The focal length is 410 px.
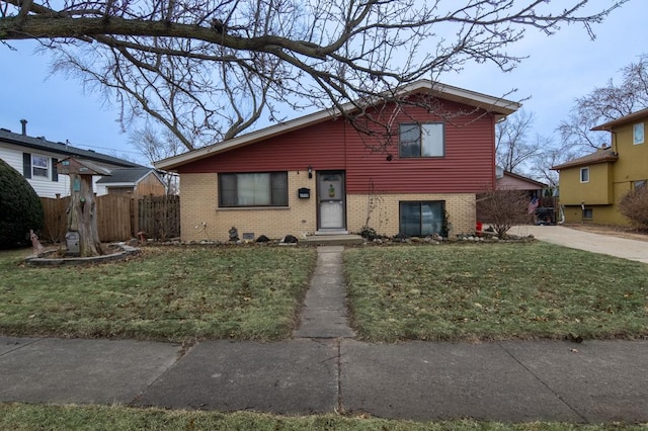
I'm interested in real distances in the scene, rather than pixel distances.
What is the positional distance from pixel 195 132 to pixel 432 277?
481 cm

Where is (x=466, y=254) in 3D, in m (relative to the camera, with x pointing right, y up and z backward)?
(3.33, -0.91, -9.67)

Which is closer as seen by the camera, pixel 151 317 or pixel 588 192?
pixel 151 317

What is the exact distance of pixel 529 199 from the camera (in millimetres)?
13883

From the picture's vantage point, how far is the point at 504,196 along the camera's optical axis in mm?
12922

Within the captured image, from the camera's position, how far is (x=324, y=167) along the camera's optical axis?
14008 mm

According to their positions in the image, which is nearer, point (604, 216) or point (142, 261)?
point (142, 261)

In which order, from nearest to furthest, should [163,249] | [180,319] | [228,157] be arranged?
[180,319]
[163,249]
[228,157]

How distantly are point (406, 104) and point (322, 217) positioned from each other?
941cm

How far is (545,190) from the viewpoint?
31141mm

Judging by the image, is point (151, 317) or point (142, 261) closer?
point (151, 317)

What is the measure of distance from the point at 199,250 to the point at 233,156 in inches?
152

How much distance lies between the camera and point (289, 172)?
14.0 meters

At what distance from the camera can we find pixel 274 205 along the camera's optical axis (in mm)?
14102

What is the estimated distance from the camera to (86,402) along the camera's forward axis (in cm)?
305

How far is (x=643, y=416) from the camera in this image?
9.23ft

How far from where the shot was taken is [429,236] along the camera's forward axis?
13.9 m

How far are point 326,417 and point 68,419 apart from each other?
5.64ft

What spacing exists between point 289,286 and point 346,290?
928 mm

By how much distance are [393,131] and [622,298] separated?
394 cm

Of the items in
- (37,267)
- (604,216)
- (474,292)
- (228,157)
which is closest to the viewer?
(474,292)

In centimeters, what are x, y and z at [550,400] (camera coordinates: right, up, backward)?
(167, -137, -306)

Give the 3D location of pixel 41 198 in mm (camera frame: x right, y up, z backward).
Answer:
(-10025, 592, -14648)
